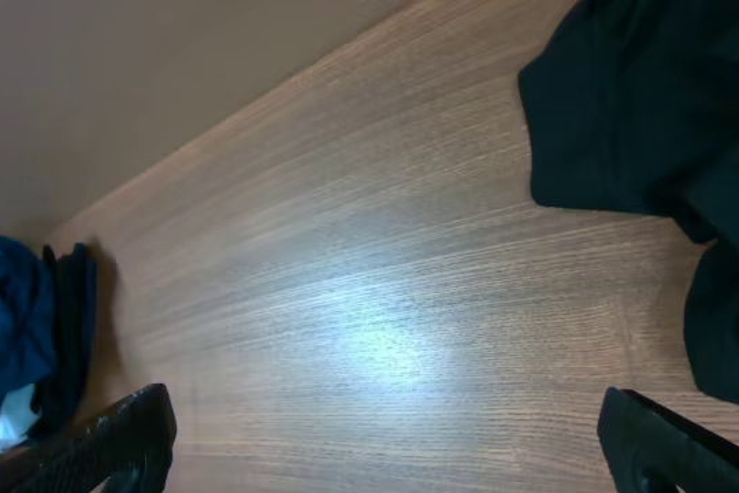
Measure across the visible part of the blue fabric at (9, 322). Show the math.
True size ≈ 20.2 cm
Edges: (9, 240), (9, 390)
Size in the image = 390 − 240 = 150 px
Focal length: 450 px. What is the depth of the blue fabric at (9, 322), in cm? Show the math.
Distance from the camera = focal length × true size ÷ size in the image = 450 × 20.2 ÷ 150 = 60.6 cm
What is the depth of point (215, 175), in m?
0.534
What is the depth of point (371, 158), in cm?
39.4
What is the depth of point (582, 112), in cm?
27.5
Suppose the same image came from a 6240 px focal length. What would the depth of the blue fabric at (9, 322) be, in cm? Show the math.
Distance from the camera = focal length × true size ÷ size in the image = 6240 × 20.2 ÷ 150 = 840.3 cm
